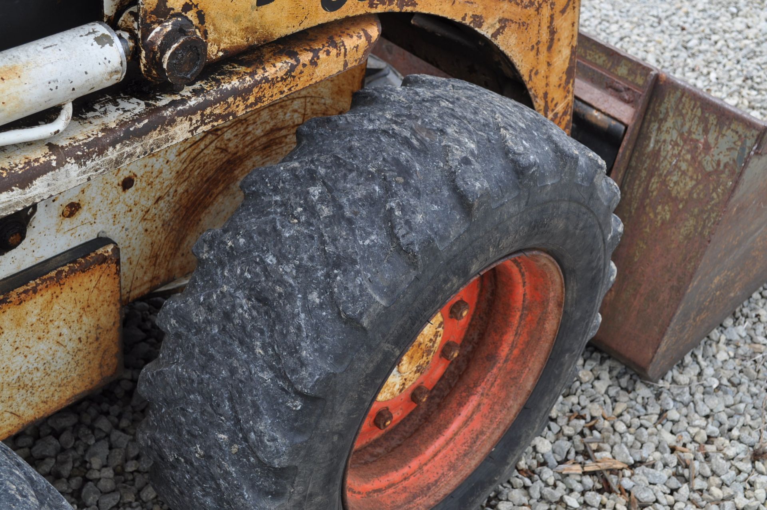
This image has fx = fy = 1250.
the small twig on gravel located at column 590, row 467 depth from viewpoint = 1.88 metres
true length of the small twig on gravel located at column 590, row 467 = 0.11 metres
